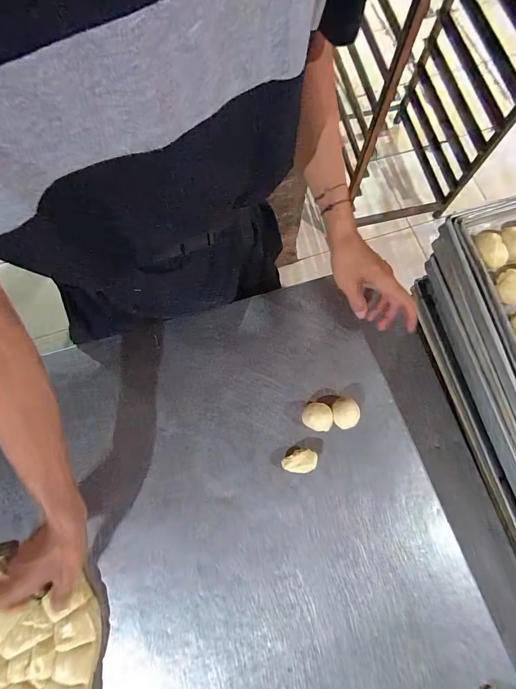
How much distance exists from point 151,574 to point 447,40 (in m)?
1.96

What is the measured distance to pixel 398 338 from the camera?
54.9 centimetres

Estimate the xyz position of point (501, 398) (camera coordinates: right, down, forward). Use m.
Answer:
(0.329, 0.074, 0.456)

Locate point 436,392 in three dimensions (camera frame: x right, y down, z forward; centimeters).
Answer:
(28.0, 7.6, 52.9)

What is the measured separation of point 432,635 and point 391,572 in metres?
0.09

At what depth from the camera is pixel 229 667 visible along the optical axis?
44.2 centimetres

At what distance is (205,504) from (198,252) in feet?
1.19

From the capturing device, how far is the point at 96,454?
1.663ft

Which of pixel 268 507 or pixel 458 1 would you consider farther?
pixel 458 1

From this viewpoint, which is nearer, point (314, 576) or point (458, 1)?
point (314, 576)

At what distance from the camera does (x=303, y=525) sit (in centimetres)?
48.5

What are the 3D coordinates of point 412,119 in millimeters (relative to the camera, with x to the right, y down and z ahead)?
(737, -1068, 1630)

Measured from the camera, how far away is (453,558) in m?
0.47

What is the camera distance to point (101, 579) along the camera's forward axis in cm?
46.6

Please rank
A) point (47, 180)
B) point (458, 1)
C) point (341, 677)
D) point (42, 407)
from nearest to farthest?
1. point (47, 180)
2. point (42, 407)
3. point (341, 677)
4. point (458, 1)

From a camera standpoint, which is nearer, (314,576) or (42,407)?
(42,407)

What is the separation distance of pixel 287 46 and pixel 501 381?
0.45m

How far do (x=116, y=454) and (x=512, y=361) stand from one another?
0.56 metres

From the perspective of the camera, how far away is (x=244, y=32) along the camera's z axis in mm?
233

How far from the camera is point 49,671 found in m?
0.42

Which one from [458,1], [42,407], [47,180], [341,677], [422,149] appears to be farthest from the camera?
[422,149]

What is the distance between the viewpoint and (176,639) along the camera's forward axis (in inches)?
17.72

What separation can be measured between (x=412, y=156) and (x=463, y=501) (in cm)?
168.3
